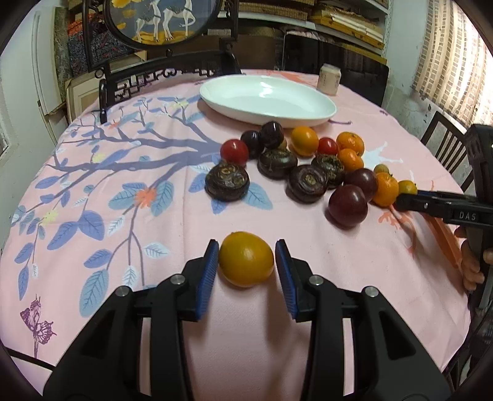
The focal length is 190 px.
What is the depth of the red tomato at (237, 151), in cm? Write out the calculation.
Physical size ~ 3.0 cm
Edge pixels: (220, 147), (248, 154)
Apparent size = sqrt((248 - 220)**2 + (154 - 147)**2) = 29 px
Depth = focal length * physical size / apparent size = 190 * 3.0 / 29 = 19.7 cm
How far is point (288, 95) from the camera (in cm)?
38.0
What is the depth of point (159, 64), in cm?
34.8
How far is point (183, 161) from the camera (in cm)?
20.9
